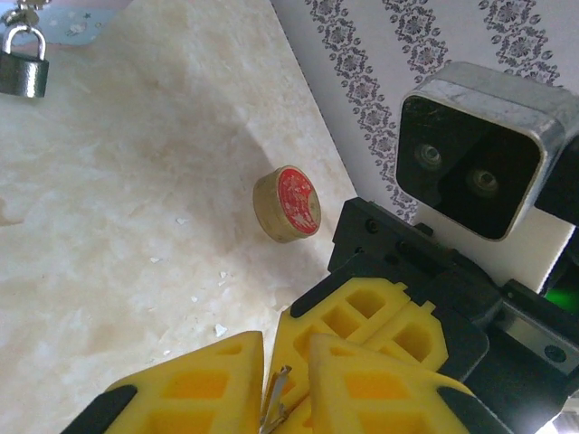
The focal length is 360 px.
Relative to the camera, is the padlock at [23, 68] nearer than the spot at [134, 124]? yes
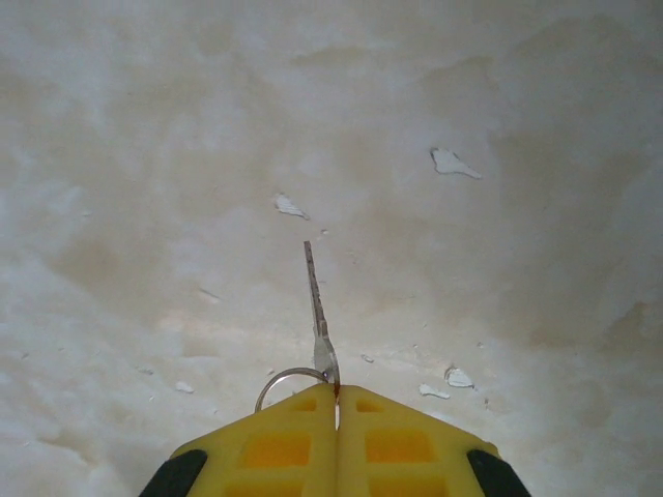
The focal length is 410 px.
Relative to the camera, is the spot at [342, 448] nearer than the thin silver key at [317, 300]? yes
